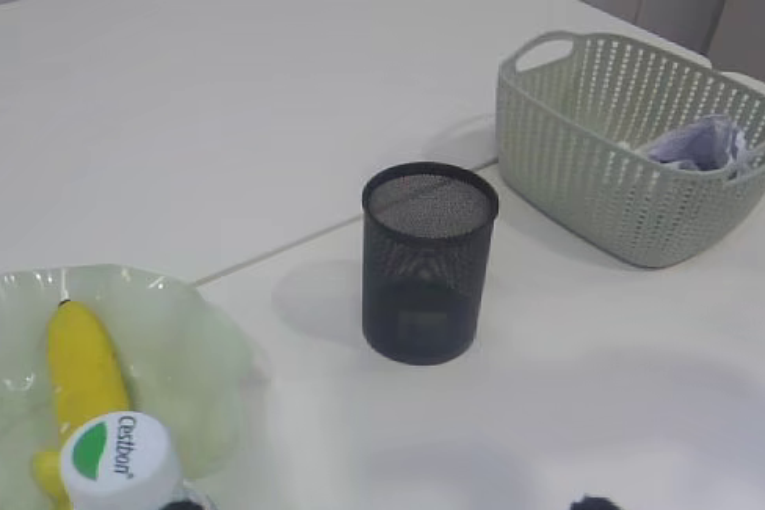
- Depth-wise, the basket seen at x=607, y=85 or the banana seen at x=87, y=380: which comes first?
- The banana is the nearer one.
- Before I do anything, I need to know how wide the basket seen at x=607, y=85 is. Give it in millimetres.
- About 210 mm across.
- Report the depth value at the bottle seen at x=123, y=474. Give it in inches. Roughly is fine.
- 9 in from the camera.
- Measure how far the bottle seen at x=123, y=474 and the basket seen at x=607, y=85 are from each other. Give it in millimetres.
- 600 mm
